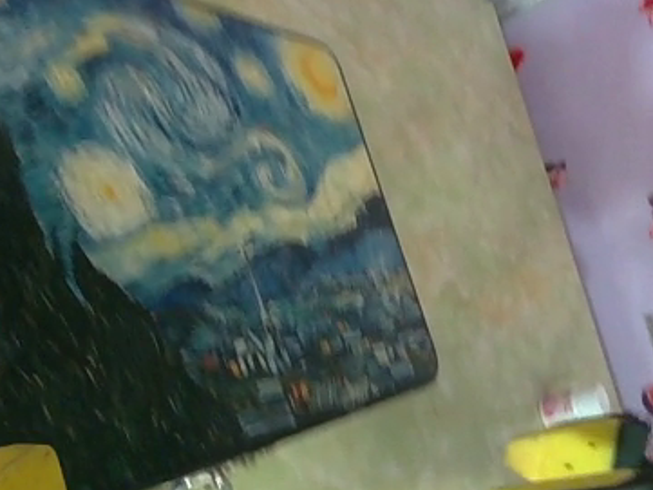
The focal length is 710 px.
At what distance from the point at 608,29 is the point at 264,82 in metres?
0.67

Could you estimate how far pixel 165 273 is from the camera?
0.23 metres

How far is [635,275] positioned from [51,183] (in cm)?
71.8

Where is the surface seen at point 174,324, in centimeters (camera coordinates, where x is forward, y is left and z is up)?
(23.1, 4.7, -2.5)

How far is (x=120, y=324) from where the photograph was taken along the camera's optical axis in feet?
0.71

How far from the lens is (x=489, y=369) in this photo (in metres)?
0.54

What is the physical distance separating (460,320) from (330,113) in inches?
9.82

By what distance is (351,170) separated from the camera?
336 millimetres

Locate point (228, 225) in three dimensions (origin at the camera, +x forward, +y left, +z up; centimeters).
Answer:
(26.4, 3.5, 0.7)

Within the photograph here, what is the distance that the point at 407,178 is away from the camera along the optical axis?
554 millimetres

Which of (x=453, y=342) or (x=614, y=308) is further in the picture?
(x=614, y=308)

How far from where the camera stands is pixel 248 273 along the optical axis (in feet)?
0.86

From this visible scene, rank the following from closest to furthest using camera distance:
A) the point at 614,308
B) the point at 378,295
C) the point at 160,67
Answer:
the point at 160,67, the point at 378,295, the point at 614,308

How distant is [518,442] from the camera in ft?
1.26

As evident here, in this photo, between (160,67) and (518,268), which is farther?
(518,268)

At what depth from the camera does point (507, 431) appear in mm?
528

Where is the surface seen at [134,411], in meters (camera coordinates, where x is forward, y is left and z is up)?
(0.209, 0.054, -0.047)

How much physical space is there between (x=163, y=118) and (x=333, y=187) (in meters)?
0.09

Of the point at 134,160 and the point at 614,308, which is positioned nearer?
the point at 134,160

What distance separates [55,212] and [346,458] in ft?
0.77

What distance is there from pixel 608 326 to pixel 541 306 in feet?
0.63

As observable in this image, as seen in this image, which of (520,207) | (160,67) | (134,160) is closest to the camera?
(134,160)

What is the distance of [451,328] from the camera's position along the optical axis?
0.52 metres
